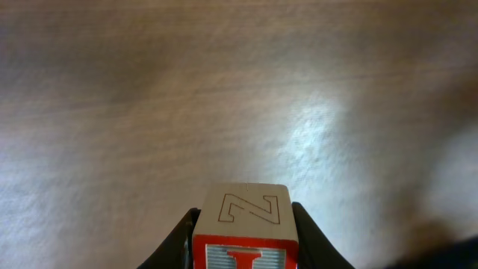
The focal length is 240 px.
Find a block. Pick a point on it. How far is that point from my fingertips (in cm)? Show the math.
Where the fingertips would meet: at (236, 220), depth ≈ 9.5 cm
Block: at (244, 234), depth ≈ 6.9 cm
Forward = object depth - fingertip depth = 6.9 - 9.5 = -2.6 cm
Right of the fingertips ≈ 0.2 cm
Down from the fingertips ≈ -0.5 cm
Straight-line distance = √(forward² + right² + down²) = √((-2.6)² + 0.2² + (-0.5)²) = 2.7 cm
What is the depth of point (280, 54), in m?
0.138
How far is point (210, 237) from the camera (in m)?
0.069
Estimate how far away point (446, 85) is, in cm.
18.3
